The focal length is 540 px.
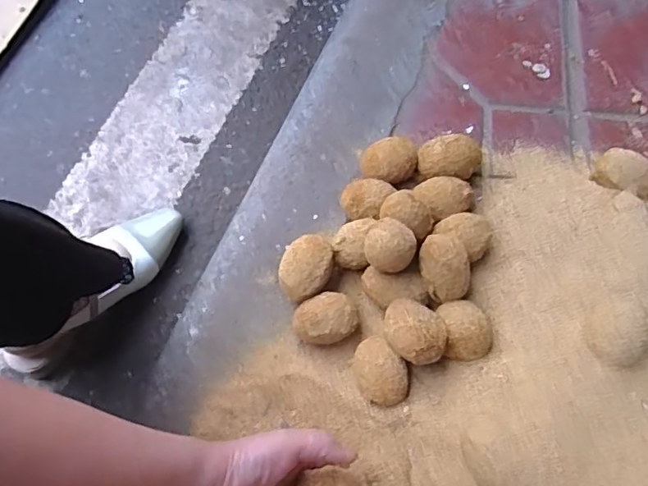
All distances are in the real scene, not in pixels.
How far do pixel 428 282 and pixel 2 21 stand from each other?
0.718 m

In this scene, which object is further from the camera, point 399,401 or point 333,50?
point 333,50

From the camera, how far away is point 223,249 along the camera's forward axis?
0.571m

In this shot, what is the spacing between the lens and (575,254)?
52.0 cm

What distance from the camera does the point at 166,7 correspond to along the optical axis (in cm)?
82.6

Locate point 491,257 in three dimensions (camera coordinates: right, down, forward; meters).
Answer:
(0.173, 0.015, 0.552)

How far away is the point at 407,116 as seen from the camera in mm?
636

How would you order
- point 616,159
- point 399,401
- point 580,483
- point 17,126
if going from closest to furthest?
point 580,483 → point 399,401 → point 616,159 → point 17,126

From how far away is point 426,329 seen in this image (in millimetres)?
458

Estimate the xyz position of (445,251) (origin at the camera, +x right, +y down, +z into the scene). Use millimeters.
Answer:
(110, 8, 484)

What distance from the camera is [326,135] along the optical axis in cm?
62.1

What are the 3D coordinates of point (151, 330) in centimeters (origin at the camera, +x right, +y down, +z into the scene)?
(-20.7, 10.5, 64.3)

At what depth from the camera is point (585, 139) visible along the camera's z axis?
624 mm

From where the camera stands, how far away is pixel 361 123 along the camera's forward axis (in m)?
0.628

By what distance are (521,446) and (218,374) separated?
27.2cm

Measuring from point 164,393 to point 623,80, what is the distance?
2.100ft

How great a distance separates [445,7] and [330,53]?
17.0 centimetres

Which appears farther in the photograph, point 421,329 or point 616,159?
point 616,159

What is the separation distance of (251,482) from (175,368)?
0.563 ft

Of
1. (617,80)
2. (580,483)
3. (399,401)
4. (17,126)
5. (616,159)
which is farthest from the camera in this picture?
(17,126)

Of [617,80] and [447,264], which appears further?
[617,80]

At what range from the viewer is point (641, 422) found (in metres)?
0.429

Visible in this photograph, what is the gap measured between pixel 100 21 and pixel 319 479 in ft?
2.376
